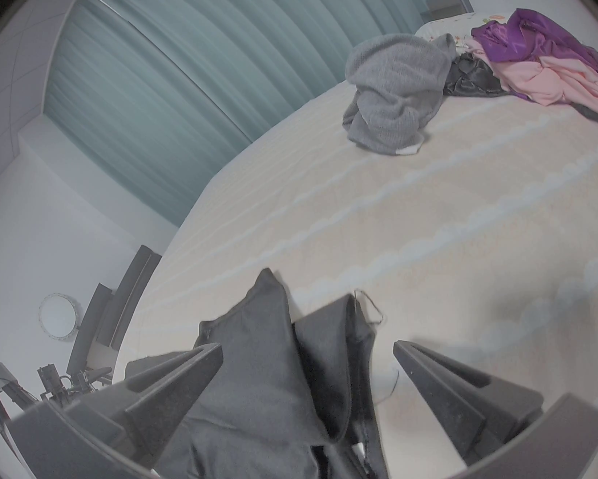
Comparing pixel x=187, y=167 and pixel x=174, y=124, the smaller distance from the camera belongs to pixel x=174, y=124.
Comparing pixel x=153, y=260 and pixel x=263, y=391, the smaller distance from the camera belongs to pixel x=263, y=391.
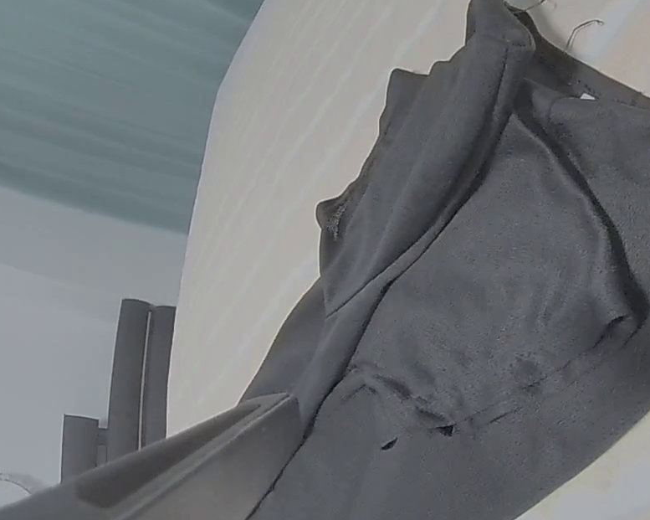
Comparing pixel x=112, y=307 and pixel x=592, y=135, the smaller distance from the camera belongs to pixel x=592, y=135.
Comparing pixel x=474, y=476 and pixel x=586, y=76, the smaller distance from the camera belongs to pixel x=586, y=76.
